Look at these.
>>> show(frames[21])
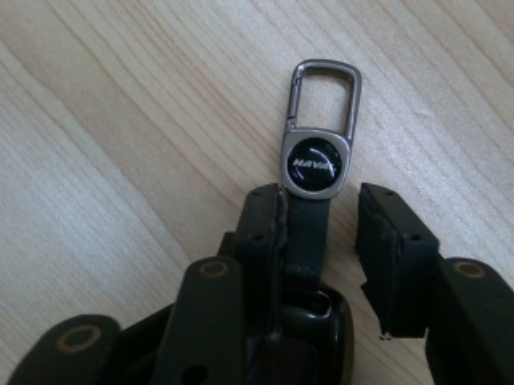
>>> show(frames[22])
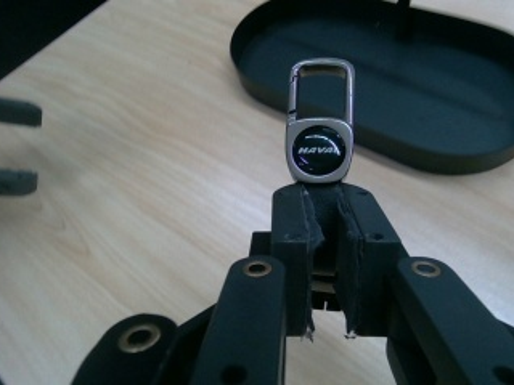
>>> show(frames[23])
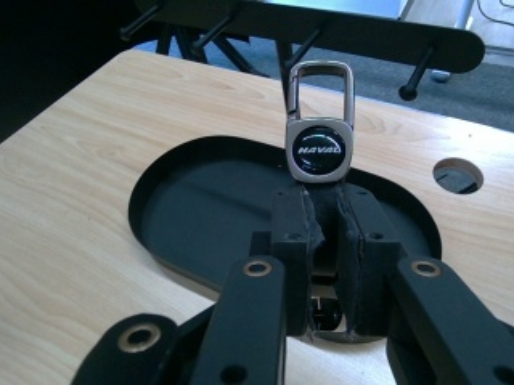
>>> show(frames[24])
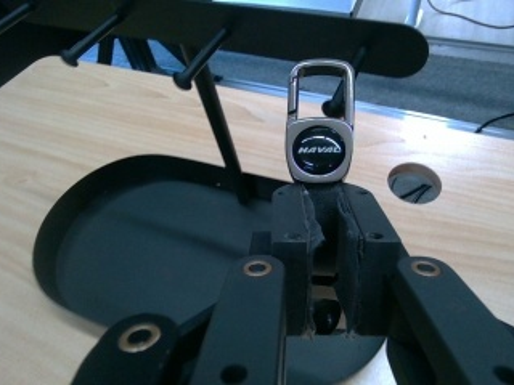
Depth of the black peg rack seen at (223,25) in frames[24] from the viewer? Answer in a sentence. I'd estimate 164 millimetres.
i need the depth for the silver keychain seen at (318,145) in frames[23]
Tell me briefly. Maybe 115 millimetres.
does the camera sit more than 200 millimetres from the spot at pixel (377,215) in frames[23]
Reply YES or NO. NO
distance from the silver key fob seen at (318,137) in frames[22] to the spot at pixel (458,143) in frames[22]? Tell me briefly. Somewhere around 216 millimetres.
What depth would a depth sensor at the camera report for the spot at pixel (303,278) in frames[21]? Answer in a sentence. It's roughly 87 millimetres from the lens.
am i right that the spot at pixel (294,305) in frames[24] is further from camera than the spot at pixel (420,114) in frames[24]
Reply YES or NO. NO
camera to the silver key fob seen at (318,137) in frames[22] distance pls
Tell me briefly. 116 millimetres from the camera.
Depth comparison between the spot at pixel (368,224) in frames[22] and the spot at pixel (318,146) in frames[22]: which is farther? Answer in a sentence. It would be the spot at pixel (318,146) in frames[22].
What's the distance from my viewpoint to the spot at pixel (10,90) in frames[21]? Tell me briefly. About 119 millimetres from the camera.
